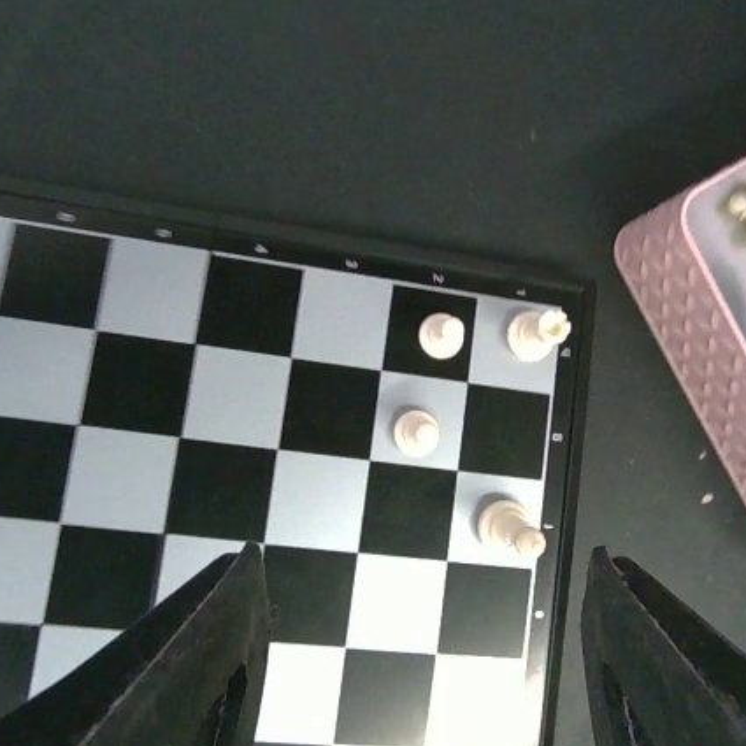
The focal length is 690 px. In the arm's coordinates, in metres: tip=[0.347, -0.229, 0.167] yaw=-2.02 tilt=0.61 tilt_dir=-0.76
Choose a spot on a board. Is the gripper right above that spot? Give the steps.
Board: at (165, 388)
Spot straight below the gripper: (344, 502)
Offset right in the picture ≈ -0.060 m
Offset up in the picture ≈ 0.038 m
Picture right, in the arm's axes = (cos(yaw), sin(yaw)) = (cos(-2.02), sin(-2.02)) = (-0.434, -0.901)
Picture up, in the arm's axes = (-sin(yaw), cos(yaw)) = (0.901, -0.434)
Move = offset right * picture right + offset up * picture up = -0.060 * (-0.434, -0.901) + 0.038 * (0.901, -0.434) = (0.060, 0.038) m
Target = tip + move = (0.347, -0.229) + (0.060, 0.038) = (0.407, -0.191) m
Length of the move = sqrt(0.060^2 + 0.038^2) = 0.071 m
Lined up (within 0.02 m)? 0.071 >= 0.02, so no
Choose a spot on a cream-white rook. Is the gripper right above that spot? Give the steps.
Cream-white rook: at (415, 427)
Spot straight below the gripper: (344, 502)
Offset right in the picture ≈ 0.023 m
Offset up in the picture ≈ 0.026 m
Picture right, in the arm's axes = (cos(yaw), sin(yaw)) = (cos(-2.02), sin(-2.02)) = (-0.434, -0.901)
Picture up, in the arm's axes = (-sin(yaw), cos(yaw)) = (0.901, -0.434)
Move = offset right * picture right + offset up * picture up = 0.023 * (-0.434, -0.901) + 0.026 * (0.901, -0.434) = (0.013, -0.032) m
Target = tip + move = (0.347, -0.229) + (0.013, -0.032) = (0.360, -0.261) m
Length of the move = sqrt(0.013^2 + (-0.032)^2) = 0.035 m
Lined up (within 0.02 m)? 0.035 >= 0.02, so no
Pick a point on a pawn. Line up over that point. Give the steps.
Pawn: at (504, 525)
Spot straight below the gripper: (344, 502)
Offset right in the picture ≈ 0.052 m
Offset up in the picture ≈ -0.007 m
Picture right, in the arm's axes = (cos(yaw), sin(yaw)) = (cos(-2.02), sin(-2.02)) = (-0.434, -0.901)
Picture up, in the arm's axes = (-sin(yaw), cos(yaw)) = (0.901, -0.434)
Move = offset right * picture right + offset up * picture up = 0.052 * (-0.434, -0.901) + (-0.007) * (0.901, -0.434) = (-0.029, -0.044) m
Target = tip + move = (0.347, -0.229) + (-0.029, -0.044) = (0.318, -0.273) m
Length of the move = sqrt((-0.029)^2 + (-0.044)^2) = 0.053 m
Lined up before moving (within 0.02 m)? 0.053 >= 0.02, so no
